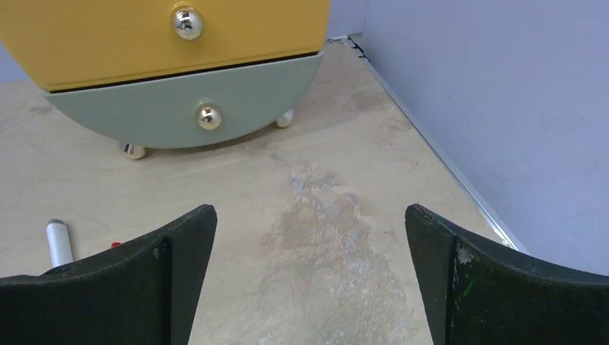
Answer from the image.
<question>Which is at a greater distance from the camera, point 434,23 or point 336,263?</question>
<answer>point 434,23</answer>
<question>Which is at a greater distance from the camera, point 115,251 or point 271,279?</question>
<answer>point 271,279</answer>
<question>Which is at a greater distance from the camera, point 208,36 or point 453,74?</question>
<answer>point 453,74</answer>
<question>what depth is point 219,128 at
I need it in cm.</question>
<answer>about 29.6 centimeters</answer>
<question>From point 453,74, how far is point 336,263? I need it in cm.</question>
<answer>about 24.3 centimeters</answer>
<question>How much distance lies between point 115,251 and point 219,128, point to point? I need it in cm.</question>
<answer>about 21.5 centimeters</answer>
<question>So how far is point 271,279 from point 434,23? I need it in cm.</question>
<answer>about 32.1 centimeters</answer>
